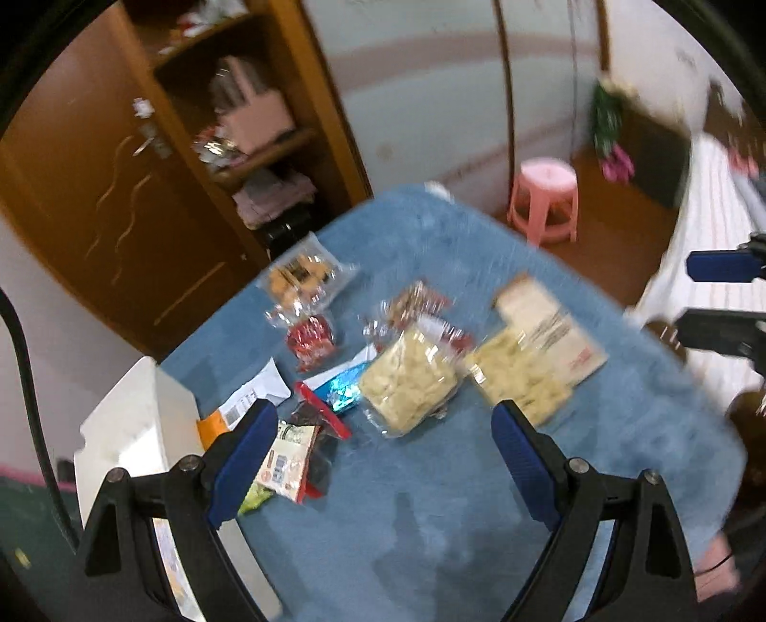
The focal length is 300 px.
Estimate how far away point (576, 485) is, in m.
0.058
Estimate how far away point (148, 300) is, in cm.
114.2
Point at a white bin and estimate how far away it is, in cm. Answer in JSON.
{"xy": [139, 421], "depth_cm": 29.7}
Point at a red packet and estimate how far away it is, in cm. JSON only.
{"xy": [314, 340], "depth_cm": 28.2}
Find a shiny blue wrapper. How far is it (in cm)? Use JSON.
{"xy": [343, 390], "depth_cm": 26.4}
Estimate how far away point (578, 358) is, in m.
0.223
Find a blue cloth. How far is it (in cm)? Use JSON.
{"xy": [431, 527], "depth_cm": 19.5}
